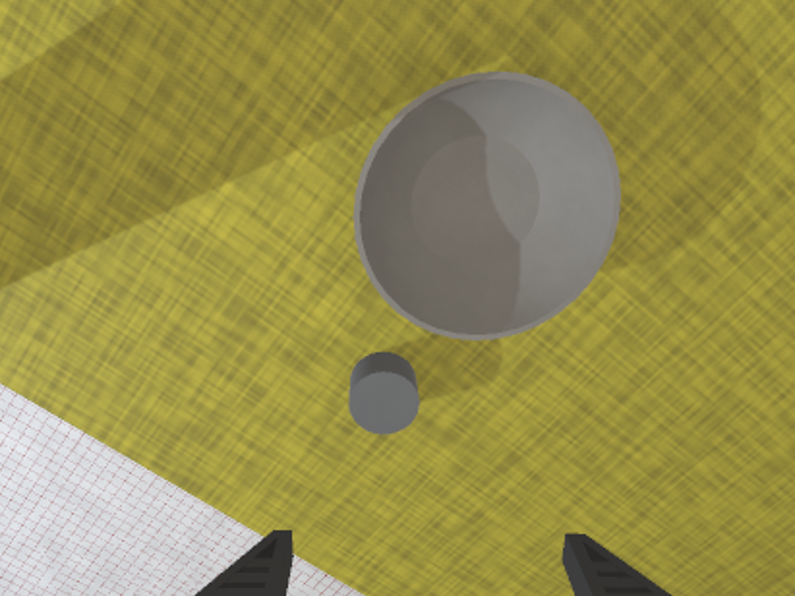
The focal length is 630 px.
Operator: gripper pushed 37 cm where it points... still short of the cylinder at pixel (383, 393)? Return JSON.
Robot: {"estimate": false}
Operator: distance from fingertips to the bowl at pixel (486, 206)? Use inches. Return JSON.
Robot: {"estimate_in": 9}
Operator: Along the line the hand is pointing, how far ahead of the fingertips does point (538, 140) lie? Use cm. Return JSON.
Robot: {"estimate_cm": 22}
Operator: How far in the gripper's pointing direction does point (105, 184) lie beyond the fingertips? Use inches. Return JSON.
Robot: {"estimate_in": 9}
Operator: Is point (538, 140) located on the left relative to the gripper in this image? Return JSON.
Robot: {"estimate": false}
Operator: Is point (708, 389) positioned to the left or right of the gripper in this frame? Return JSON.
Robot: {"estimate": "right"}
